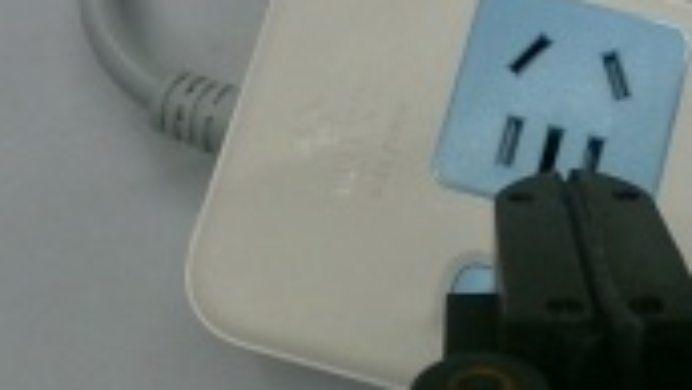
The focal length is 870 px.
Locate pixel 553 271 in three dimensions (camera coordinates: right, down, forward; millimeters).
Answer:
(21, 8, 85)

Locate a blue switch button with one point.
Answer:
[472,287]

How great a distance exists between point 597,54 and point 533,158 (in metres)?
0.020

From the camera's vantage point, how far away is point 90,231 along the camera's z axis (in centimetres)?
17.5

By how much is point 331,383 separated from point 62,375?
0.165 feet

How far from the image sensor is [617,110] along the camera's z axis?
13.0cm

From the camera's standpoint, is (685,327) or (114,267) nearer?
(685,327)

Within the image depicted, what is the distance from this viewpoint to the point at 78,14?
7.26 inches

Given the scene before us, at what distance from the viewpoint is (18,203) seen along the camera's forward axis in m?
0.179

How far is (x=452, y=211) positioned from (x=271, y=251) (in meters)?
0.028

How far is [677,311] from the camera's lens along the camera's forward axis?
0.075 metres

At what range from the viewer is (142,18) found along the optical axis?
0.597ft

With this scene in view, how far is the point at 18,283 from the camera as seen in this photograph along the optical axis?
176 millimetres

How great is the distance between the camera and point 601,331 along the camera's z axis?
76 mm

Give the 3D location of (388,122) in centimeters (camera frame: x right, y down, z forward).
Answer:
(0.7, -1.1, 13.7)

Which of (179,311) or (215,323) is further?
(179,311)

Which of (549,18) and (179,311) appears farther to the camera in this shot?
(179,311)
